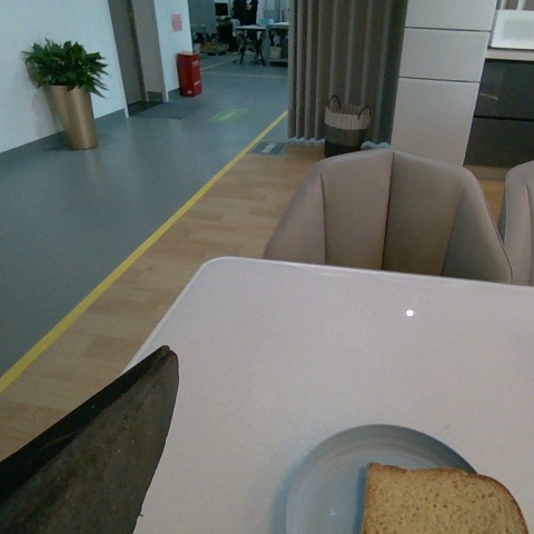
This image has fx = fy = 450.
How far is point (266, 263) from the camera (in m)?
0.89
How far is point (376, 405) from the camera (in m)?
0.55
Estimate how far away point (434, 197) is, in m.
0.85
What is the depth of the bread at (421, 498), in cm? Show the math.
Real span ≈ 13.3 cm
Edge pixels: (365, 498), (514, 498)
Span in pixels = 514 - 365 = 149 px
Depth = focal length * real span / span in pixels = 450 * 13.3 / 149 = 40.2 cm
